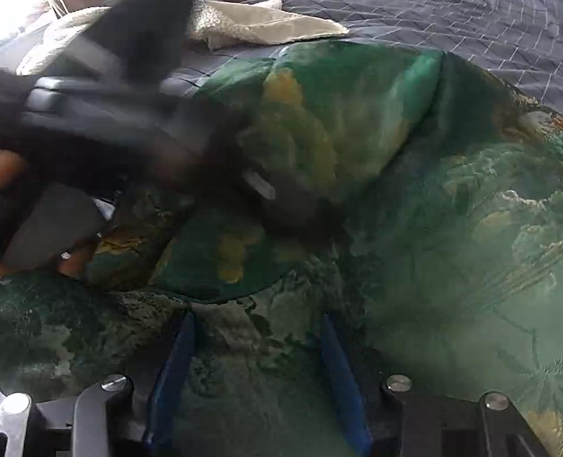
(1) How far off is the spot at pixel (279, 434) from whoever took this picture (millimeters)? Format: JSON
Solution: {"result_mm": 92}
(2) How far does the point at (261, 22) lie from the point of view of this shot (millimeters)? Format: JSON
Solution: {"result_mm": 451}
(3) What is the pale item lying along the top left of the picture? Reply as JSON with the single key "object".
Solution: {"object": "cream-coloured cloth"}
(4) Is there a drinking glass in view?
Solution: No, there isn't one.
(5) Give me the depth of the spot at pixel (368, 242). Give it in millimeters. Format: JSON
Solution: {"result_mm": 131}
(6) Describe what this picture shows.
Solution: A green patterned fabric lies bunched up on grey bedding with a cream cloth behind it, while a blurry black gripper reaches in from the left and two blue-tipped gripper fingers show at the bottom.
